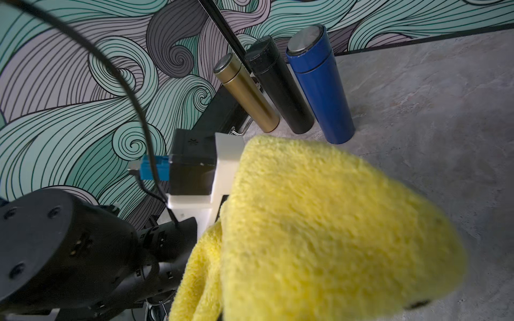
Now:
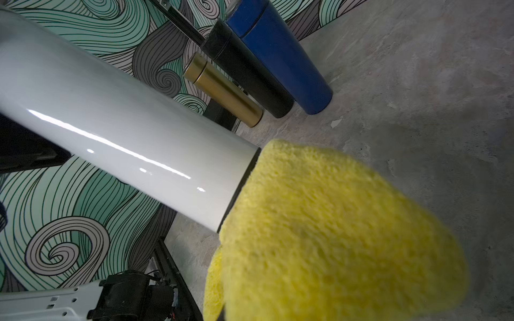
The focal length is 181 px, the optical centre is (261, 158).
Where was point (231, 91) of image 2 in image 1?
[257, 98]
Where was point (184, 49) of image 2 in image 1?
[202, 27]
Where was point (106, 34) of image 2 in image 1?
out of view
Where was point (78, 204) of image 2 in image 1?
[71, 174]
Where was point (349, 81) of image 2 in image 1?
[371, 124]
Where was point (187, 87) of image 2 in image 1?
[199, 69]
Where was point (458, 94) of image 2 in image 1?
[462, 174]
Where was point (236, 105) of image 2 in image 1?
[257, 110]
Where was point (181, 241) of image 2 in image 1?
hidden
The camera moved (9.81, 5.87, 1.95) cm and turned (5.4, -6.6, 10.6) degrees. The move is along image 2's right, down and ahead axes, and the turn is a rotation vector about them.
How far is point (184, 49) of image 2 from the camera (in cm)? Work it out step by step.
Match in image 1: (202, 27)
Lens distortion: small, but non-square pixels can throw off triangulation
Depth ≈ 75.0 cm
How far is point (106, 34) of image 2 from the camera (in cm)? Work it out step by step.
Match in image 1: out of view, so can't triangulate
Depth ≈ 59.8 cm
